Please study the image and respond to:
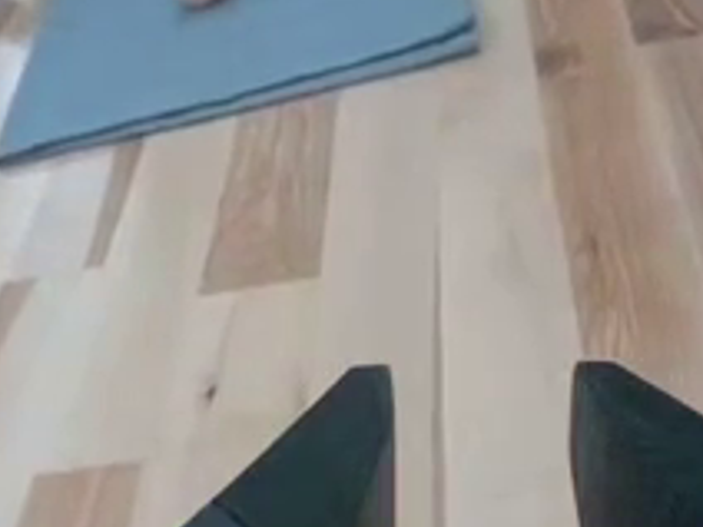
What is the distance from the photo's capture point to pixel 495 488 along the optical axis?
30.3 cm

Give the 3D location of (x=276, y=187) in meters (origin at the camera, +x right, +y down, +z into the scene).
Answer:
(-0.030, -0.031, 0.436)

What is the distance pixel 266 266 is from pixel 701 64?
0.193 metres

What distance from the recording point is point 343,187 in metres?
0.425

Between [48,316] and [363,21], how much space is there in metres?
0.209

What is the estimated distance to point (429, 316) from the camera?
360 millimetres

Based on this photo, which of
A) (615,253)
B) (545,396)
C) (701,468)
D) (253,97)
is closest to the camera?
(701,468)

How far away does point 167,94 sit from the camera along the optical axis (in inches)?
19.98

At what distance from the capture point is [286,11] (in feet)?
1.779

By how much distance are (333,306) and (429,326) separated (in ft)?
0.123

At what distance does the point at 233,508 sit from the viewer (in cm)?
7.4

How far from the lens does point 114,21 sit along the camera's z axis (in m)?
0.586

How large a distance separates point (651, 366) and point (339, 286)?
0.374ft

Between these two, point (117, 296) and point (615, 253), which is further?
point (117, 296)

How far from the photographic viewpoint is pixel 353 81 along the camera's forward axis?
1.580 feet

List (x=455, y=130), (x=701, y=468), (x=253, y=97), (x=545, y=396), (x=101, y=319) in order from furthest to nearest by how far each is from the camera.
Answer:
(x=253, y=97) > (x=455, y=130) > (x=101, y=319) > (x=545, y=396) > (x=701, y=468)

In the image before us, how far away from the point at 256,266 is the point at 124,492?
4.00 inches

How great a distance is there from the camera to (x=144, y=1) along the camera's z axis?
59.5 cm

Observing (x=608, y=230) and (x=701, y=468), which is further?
(x=608, y=230)

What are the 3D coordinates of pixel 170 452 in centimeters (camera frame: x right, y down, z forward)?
(-5.7, 5.9, 34.3)

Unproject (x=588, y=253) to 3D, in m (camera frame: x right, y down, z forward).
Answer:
(0.081, -0.004, 0.364)

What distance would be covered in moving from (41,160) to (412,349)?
0.760ft
